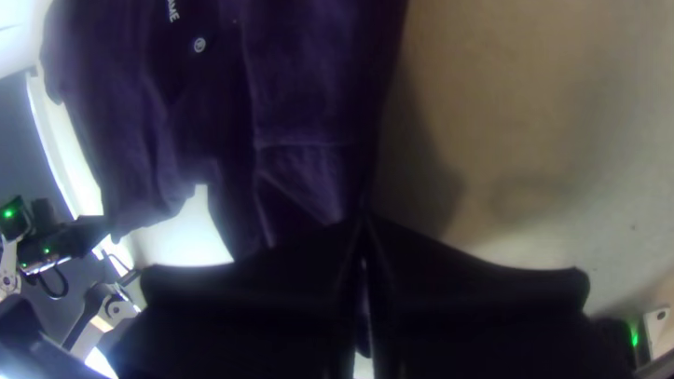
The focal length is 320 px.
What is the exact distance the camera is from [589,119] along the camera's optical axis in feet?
0.351

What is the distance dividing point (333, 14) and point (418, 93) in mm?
54

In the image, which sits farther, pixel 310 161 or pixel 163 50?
pixel 163 50

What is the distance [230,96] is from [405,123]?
0.305ft

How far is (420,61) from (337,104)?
4.3 centimetres

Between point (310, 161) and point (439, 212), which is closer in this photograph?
point (310, 161)

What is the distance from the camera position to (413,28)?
125 millimetres

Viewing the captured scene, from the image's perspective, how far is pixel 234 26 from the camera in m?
0.149

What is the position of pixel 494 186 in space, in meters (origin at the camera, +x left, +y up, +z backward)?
(-0.077, -0.001, -0.145)

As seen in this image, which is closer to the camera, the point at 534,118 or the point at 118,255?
the point at 534,118

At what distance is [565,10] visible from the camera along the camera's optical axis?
90 millimetres

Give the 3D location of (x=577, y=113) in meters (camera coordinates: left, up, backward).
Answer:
(-0.105, 0.030, -0.109)

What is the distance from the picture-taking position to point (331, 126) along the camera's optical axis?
5.31 inches

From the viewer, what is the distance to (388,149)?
162 mm

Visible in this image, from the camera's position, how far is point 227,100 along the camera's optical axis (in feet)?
0.526

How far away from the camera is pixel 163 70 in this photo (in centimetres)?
17.1

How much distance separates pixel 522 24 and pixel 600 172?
0.265 feet

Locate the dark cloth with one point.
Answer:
(301, 177)
